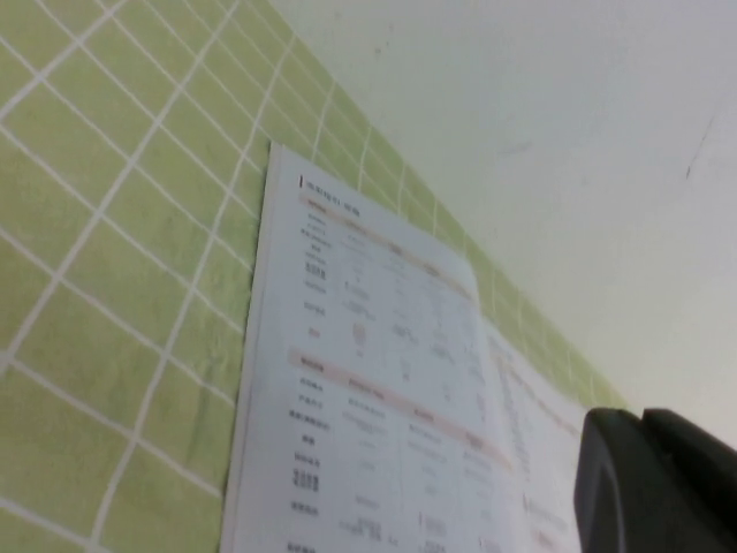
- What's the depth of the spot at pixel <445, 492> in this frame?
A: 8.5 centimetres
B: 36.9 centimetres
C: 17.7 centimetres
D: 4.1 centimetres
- B
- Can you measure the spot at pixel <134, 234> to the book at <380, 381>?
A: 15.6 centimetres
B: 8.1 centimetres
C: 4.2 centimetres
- A
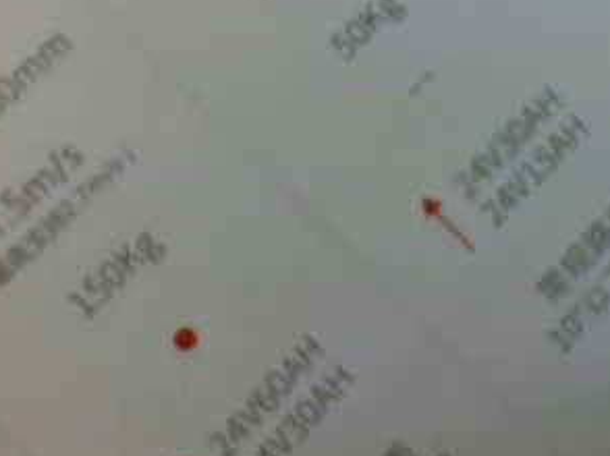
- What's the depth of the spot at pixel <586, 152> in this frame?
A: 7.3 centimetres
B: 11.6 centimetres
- B
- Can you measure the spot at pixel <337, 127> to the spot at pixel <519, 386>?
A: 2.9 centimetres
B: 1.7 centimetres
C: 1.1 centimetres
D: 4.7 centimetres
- A
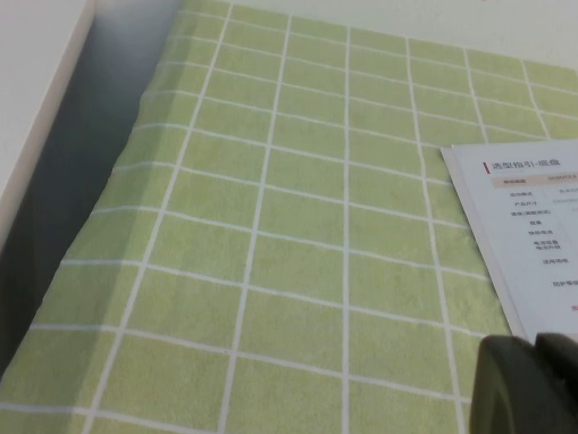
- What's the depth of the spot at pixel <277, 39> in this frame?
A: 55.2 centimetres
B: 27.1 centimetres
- A
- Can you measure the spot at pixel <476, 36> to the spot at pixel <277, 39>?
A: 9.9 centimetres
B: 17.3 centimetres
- B
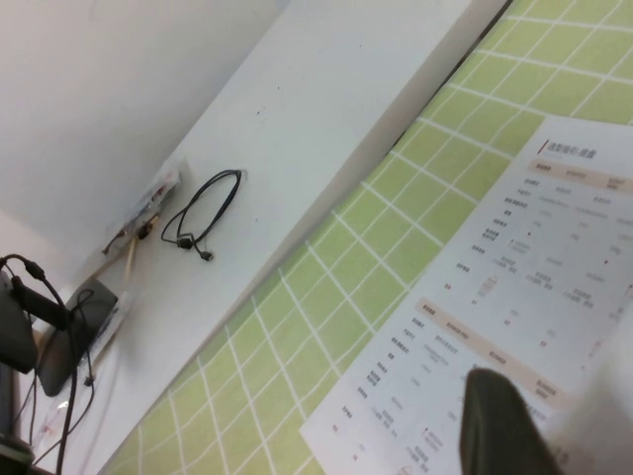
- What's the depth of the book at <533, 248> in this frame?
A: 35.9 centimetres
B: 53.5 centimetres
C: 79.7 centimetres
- A
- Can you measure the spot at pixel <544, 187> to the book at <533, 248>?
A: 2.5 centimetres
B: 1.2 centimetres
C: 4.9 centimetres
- C
